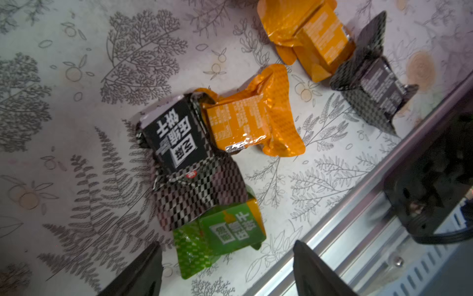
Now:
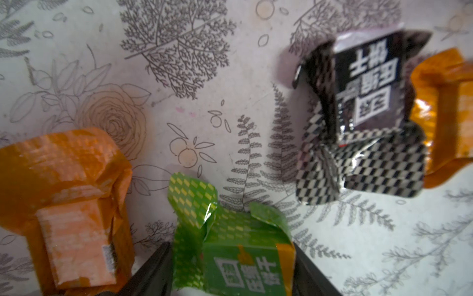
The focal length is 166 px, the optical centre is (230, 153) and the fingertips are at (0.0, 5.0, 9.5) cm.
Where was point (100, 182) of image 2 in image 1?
out of view
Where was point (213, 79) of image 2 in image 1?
[40, 132]
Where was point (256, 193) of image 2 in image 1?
[102, 213]
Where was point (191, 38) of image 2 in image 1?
[10, 103]
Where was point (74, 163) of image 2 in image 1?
out of view
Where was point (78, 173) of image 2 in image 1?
out of view
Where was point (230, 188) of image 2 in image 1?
[77, 215]
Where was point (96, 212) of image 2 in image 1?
out of view
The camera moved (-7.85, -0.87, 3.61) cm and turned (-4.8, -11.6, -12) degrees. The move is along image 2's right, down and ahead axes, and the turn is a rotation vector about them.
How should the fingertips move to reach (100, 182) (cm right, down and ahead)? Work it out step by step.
Match in image 1: out of view, so can't triangulate
Estimated depth: about 8.2 cm
Right of the camera = (x - centre x) * depth / focal length = (100 - 230) * 8.2 / 166 = -6.4 cm
Down from the camera = (y - centre y) * depth / focal length = (182 - 153) * 8.2 / 166 = 1.4 cm
From the fingertips = (right, down, depth) - fingertips = (-6.4, 1.4, 8.2) - (0.0, 5.0, 9.5) = (-6.4, -3.6, -1.3) cm
If I closed now, would that point be between the fingertips? no
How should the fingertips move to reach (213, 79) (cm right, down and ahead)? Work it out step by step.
Match in image 1: (40, 132)
Lens distortion: small
Without the rotation = (40, 132) rotated by (4.8, 11.6, 12) degrees = (109, 93)
Disparity in x = 109 - 213 = -104 px
Pixels from centre = 109 - 230 = -121 px
Depth = (focal length * move right - pixels from centre * move ahead) / disparity = (166 * (-7.85) - (-121) * 3.61) / (-104) = (-1303.1 - (-436.81)) / (-104) = -866.29 / (-104) = 8.3 cm
Right of the camera: about -0.8 cm
Down from the camera: about -3.5 cm
From the fingertips = (right, down, depth) - fingertips = (-0.8, -3.5, 8.3) - (0.0, 5.0, 9.5) = (-0.8, -8.5, -1.2) cm
If I closed now, would that point be between the fingertips? no
